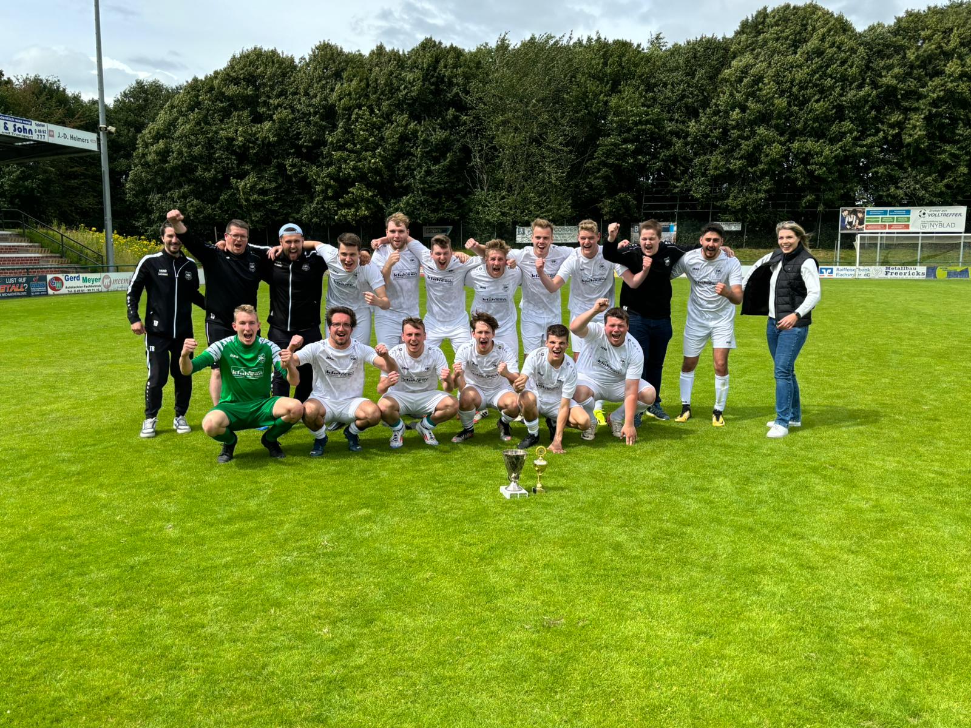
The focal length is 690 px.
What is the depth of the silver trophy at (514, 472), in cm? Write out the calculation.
Opposite edges: (513, 449), (514, 497)
True span: about 34.3 cm
Span in pixels = sqrt((514 - 513)^2 + (497 - 449)^2) = 48 px
Depth = focal length * true span / span in pixels = 690 * 34.3 / 48 = 493.1 cm
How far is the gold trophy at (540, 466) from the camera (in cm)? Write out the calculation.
Opposite edges: (540, 445), (539, 493)
True span: about 35.3 cm
Span in pixels = sqrt((540 - 539)^2 + (493 - 445)^2) = 48 px
Depth = focal length * true span / span in pixels = 690 * 35.3 / 48 = 507.4 cm
